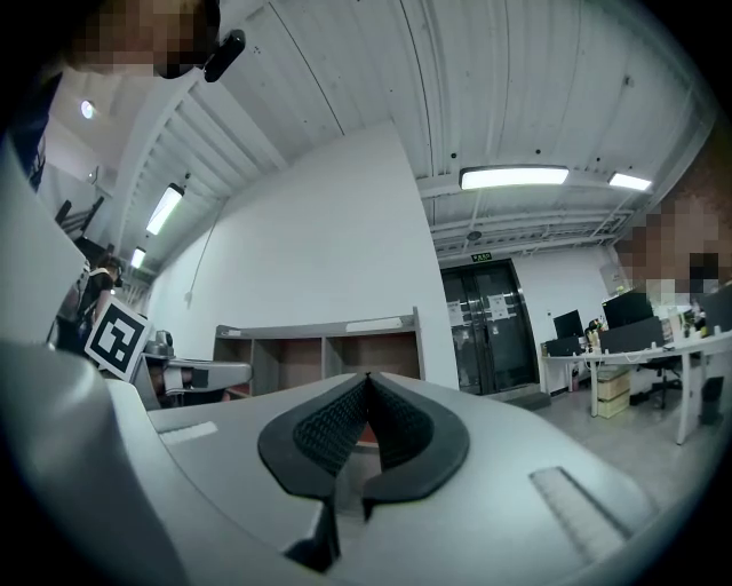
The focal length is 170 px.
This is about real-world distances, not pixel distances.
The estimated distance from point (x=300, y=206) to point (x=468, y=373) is three hundred thirty-seven centimetres.
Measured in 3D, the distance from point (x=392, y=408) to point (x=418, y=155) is two hundred two centimetres.
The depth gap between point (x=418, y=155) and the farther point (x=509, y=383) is eighty-five centimetres.
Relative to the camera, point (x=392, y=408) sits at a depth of eight centimetres.
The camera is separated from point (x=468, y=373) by two hundred sixty-one centimetres.
